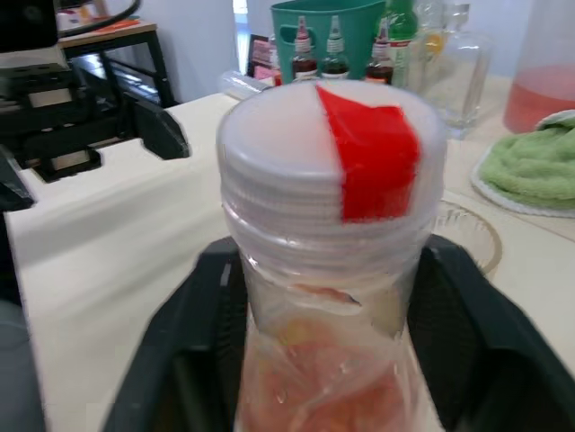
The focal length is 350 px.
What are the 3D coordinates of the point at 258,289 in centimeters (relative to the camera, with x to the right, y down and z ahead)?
(-0.6, 1.6, 7.5)

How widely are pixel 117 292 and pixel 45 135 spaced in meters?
0.147

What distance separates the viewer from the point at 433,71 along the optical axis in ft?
1.492

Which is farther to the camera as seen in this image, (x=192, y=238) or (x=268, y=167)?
(x=192, y=238)

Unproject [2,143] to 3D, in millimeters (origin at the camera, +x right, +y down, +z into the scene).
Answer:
(-144, -35, 174)

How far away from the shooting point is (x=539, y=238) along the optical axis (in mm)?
307

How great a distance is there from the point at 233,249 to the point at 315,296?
0.78 inches

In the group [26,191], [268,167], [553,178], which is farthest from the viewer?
[553,178]

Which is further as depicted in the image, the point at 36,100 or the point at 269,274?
the point at 36,100

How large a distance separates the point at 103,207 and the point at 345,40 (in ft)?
1.271

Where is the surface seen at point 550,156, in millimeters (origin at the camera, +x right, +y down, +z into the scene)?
(257, -57, 339)

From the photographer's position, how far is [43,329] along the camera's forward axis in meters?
0.259

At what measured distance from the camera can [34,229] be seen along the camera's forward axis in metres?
0.362

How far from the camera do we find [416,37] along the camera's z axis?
0.453 metres

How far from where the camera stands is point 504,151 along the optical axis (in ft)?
1.307

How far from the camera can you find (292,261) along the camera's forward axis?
2.55 inches

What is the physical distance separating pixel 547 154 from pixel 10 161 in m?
0.421

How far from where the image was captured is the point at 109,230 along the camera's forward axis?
354mm

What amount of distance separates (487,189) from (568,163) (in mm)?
71

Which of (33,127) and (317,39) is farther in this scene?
(317,39)

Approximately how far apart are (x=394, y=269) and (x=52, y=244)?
14.60 inches

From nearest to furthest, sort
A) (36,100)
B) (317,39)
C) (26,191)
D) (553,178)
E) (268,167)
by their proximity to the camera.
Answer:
1. (268,167)
2. (26,191)
3. (36,100)
4. (553,178)
5. (317,39)

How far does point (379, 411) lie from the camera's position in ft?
0.294
